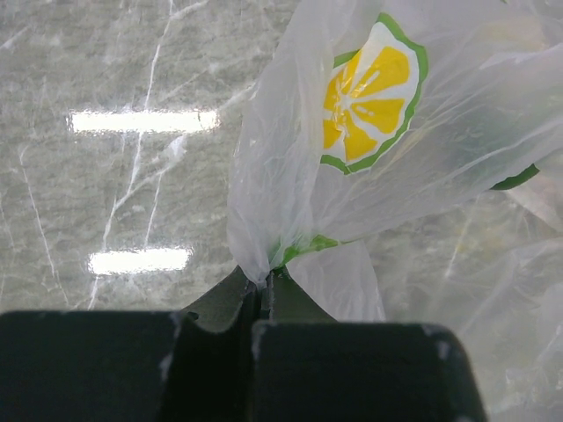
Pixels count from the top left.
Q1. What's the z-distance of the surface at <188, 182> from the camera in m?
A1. ~0.268 meters

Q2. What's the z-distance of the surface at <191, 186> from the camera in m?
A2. ~0.269 meters

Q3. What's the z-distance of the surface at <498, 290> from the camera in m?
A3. ~0.319 meters

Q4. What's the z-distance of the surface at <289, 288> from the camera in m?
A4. ~0.097 meters

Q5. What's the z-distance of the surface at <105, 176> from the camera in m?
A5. ~0.259 meters

